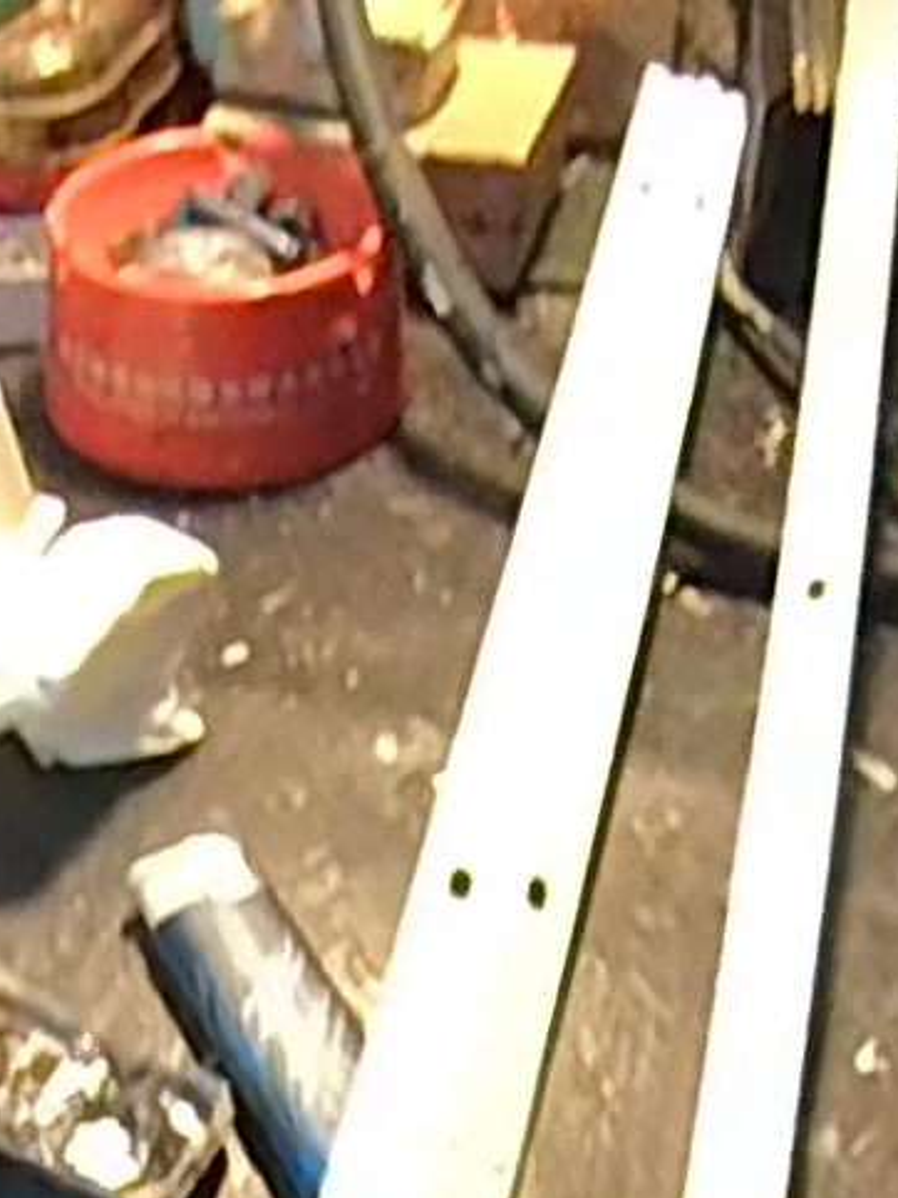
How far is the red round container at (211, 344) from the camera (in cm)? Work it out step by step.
Opposite edges: (214, 127), (214, 494)
Real size ≈ 8.6 cm
Size in the image = 494 − 127 = 367 px
Focal length ≈ 1970 px
Distance from the camera = focal length × real size / size in the image = 1970 × 8.6 / 367 = 46.2 cm
